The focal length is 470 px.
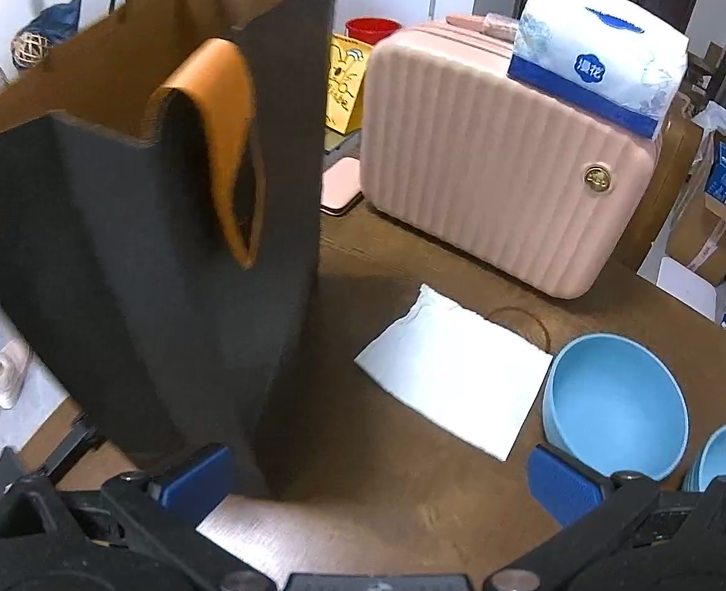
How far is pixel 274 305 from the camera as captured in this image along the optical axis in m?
0.286

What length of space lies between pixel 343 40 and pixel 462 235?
2.679ft

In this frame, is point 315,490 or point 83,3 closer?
point 315,490

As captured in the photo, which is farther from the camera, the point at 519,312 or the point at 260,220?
the point at 519,312

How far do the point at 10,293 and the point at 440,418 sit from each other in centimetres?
35.9

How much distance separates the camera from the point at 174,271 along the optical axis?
150 millimetres

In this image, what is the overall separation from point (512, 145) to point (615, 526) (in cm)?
39.9

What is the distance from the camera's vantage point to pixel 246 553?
0.328 meters

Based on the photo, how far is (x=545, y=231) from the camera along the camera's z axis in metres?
0.447

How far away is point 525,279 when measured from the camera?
50.4 centimetres

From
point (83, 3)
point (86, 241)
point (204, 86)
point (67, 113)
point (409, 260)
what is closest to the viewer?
point (204, 86)

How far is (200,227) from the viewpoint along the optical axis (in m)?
0.158

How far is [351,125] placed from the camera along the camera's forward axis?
1.141 m

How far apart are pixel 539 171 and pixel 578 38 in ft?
0.459

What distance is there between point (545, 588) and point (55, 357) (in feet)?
0.814

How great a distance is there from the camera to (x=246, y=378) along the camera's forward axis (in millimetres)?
244

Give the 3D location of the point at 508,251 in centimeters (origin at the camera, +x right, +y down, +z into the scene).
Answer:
(15.9, -5.0, 49.3)

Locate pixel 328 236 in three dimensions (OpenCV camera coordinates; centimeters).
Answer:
(-4.2, -7.2, 56.2)

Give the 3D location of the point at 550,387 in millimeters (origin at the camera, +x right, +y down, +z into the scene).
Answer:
(155, 74, 357)

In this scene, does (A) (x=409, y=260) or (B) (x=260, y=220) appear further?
(A) (x=409, y=260)

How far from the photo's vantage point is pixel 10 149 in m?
0.124

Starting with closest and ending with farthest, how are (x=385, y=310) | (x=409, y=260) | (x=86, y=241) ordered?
(x=86, y=241) < (x=385, y=310) < (x=409, y=260)

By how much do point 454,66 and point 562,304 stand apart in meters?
0.297
